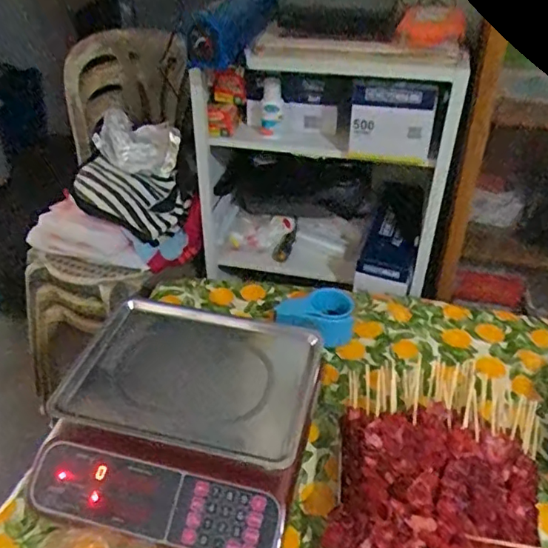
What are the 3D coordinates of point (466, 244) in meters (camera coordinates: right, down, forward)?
(0.401, -0.062, 1.154)

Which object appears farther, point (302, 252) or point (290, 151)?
point (302, 252)

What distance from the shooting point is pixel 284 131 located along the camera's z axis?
1125 mm

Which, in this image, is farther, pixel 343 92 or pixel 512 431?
pixel 343 92

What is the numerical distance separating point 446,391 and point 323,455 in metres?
0.205

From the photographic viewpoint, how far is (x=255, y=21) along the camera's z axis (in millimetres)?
1098

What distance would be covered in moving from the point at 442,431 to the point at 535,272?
2.121ft

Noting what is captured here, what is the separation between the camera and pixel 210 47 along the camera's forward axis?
0.979 metres

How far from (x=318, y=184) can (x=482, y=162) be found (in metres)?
0.349

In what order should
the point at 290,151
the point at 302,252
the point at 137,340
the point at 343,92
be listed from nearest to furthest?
the point at 137,340, the point at 343,92, the point at 290,151, the point at 302,252

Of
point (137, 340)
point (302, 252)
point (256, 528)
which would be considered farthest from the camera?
point (302, 252)

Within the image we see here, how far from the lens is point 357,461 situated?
696 millimetres

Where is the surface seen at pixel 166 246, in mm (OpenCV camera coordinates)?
(-238, -60, 1232)

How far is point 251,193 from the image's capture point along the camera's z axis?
1.250 m

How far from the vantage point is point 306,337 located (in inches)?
32.54

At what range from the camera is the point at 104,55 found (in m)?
1.330

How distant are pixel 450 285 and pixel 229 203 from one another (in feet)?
1.713

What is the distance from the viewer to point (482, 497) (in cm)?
60.0

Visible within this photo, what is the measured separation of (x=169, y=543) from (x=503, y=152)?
868mm

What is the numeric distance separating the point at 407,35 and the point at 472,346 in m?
0.532

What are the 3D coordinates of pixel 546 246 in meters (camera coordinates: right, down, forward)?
(0.554, -0.055, 1.126)

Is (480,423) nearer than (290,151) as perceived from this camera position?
Yes

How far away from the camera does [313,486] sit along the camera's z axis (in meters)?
0.752
